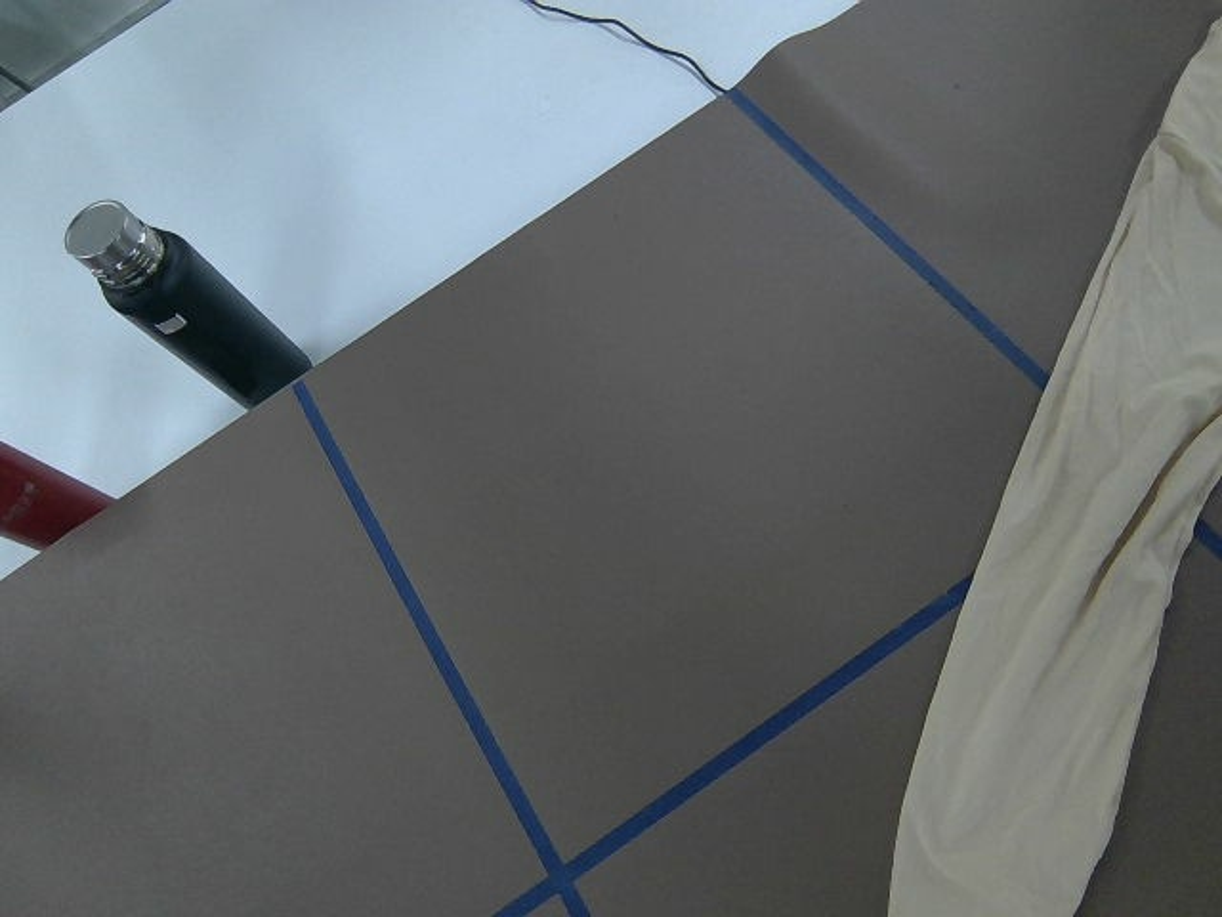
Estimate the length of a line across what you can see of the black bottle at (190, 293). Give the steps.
True span ≈ 6.6 cm
Edges: (152, 335), (213, 270)
Span in pixels = sqrt((213 - 152)^2 + (335 - 270)^2) = 89 px
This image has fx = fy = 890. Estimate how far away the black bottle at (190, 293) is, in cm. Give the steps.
Depth = focal length * true span / span in pixels = 890 * 6.6 / 89 = 66.0 cm
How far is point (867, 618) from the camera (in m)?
0.513
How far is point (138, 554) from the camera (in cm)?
64.1
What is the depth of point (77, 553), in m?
0.653
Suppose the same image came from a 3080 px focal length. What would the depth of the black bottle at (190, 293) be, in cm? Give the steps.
Depth = focal length * true span / span in pixels = 3080 * 6.6 / 89 = 228.4 cm
